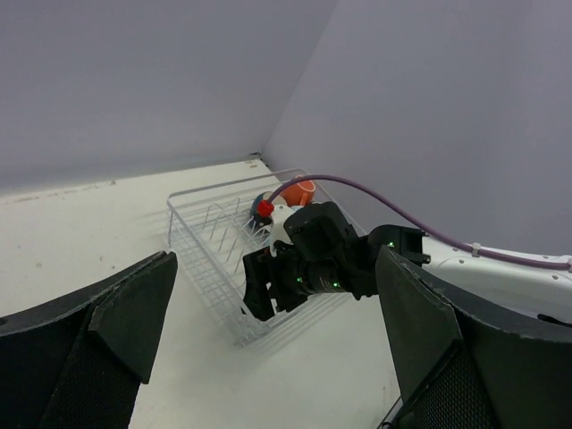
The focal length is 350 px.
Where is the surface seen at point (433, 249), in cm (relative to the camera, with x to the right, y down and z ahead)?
(16.6, 3.8, 40.5)

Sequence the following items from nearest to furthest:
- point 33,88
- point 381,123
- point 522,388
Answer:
point 522,388
point 33,88
point 381,123

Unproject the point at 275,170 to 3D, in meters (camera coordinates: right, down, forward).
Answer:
(-0.051, -0.150, 1.111)

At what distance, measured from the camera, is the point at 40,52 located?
0.513 m

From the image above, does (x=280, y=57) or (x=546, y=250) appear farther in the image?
(x=280, y=57)

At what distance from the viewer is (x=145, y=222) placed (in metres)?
0.702

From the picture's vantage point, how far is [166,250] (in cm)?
68.0

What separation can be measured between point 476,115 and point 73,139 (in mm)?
802

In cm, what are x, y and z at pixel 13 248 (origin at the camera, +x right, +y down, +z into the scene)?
(-44.3, 4.9, 54.9)

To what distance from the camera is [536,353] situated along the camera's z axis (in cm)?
5.9

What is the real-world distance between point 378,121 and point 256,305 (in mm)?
569

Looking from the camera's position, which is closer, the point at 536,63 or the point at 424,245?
the point at 424,245

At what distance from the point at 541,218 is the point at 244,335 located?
623 mm

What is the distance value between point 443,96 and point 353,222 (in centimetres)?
38.7

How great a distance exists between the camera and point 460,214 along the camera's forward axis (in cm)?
78.3

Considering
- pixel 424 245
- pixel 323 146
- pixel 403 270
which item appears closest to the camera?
pixel 403 270

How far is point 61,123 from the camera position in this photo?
61.2 centimetres

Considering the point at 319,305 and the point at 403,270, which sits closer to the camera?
the point at 403,270

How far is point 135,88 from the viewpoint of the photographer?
65.9 centimetres

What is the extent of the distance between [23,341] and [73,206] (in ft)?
2.247

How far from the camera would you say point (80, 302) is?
92 millimetres

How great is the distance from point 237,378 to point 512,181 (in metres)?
0.652

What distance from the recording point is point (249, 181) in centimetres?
95.6
